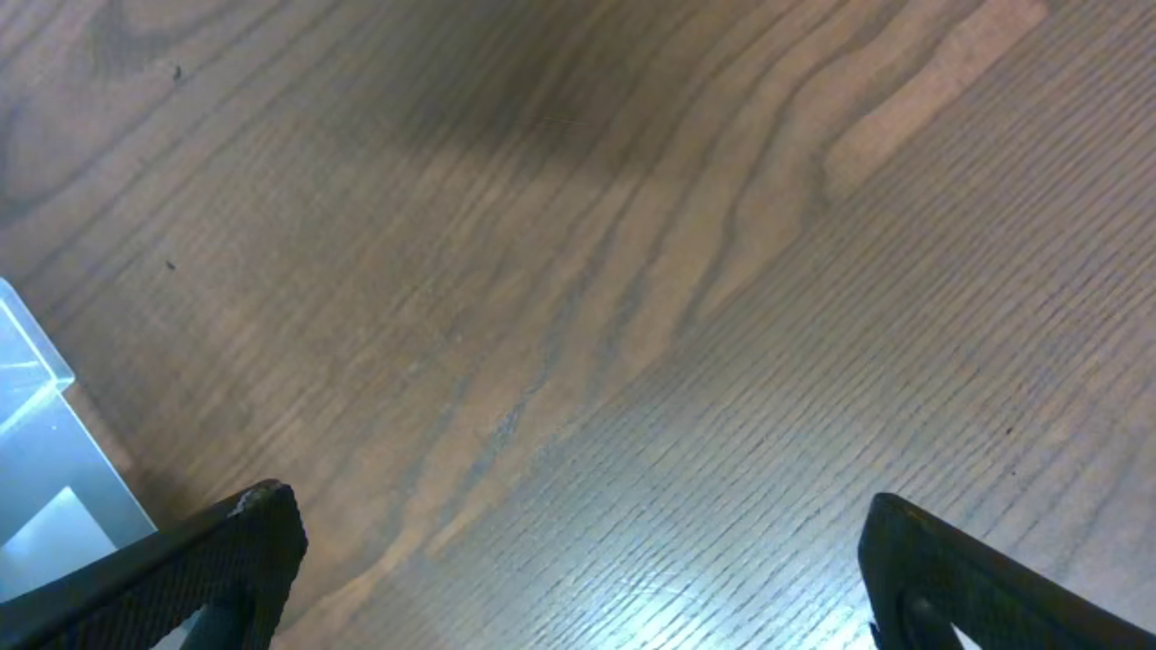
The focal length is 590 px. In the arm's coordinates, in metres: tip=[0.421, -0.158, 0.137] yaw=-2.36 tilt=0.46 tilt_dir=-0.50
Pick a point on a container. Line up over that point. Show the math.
Container: pixel (37, 450)
Going straight down, the gripper lands at: (622, 411)
Error right in the image ≈ -0.278 m
Error up in the image ≈ -0.028 m
Image right, in the arm's axes = (cos(yaw), sin(yaw)) = (cos(-2.36), sin(-2.36)) = (-0.710, -0.704)
Image up, in the arm's axes = (-sin(yaw), cos(yaw)) = (0.704, -0.710)
Move = error right * image right + error up * image up = -0.278 * (-0.710, -0.704) + (-0.028) * (0.704, -0.710) = (0.178, 0.216) m
New position = tip + move = (0.421, -0.158) + (0.178, 0.216) = (0.599, 0.058) m
Length of the move = sqrt(0.178^2 + 0.216^2) = 0.280 m
Lined up before moving (within 0.02 m)? 0.280 >= 0.02, so no
